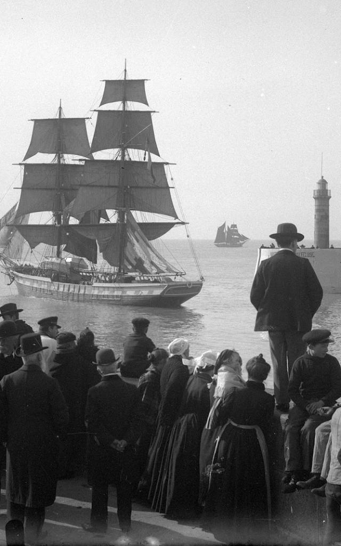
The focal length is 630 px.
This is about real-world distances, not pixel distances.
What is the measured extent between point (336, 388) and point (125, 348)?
7.49 feet

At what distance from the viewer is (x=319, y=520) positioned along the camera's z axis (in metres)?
4.18

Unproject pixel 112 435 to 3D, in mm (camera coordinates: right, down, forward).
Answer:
(-420, 1168, 4547)

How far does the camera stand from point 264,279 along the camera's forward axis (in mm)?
5117

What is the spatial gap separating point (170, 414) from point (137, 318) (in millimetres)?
1349

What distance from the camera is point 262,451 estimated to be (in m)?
4.44

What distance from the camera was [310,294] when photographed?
16.6 ft

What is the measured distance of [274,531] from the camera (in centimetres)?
443

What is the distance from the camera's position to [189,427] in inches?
187

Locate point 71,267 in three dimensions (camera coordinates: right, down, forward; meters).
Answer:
(-9.77, -0.50, 62.09)

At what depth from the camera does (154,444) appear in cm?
507

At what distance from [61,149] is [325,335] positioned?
2422 inches

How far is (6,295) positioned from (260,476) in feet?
211

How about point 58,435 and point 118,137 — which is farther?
point 118,137

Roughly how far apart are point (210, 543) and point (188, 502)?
500 millimetres

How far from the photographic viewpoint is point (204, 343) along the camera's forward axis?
35531 millimetres

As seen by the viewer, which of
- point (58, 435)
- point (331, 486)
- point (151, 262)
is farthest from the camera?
point (151, 262)

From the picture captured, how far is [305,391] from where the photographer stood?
168 inches

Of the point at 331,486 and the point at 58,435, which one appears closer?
the point at 331,486

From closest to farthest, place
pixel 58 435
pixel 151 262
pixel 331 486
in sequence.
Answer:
pixel 331 486 → pixel 58 435 → pixel 151 262

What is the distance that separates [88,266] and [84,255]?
183 cm

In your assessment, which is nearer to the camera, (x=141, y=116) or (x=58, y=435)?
(x=58, y=435)

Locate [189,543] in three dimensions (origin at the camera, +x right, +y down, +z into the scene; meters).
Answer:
(0.13, 1.84, 4.30)
